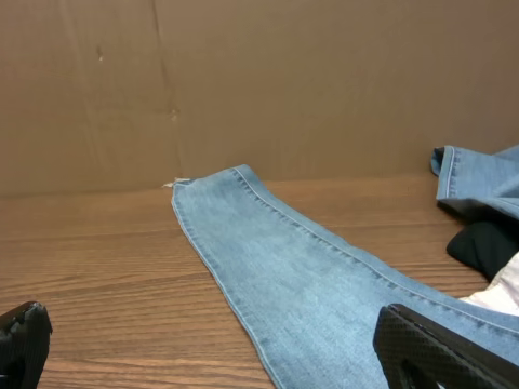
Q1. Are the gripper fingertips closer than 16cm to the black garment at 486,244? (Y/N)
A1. N.

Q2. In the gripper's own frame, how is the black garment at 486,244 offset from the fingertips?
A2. Right by 29.1cm, down by 13.3cm, forward by 24.6cm.

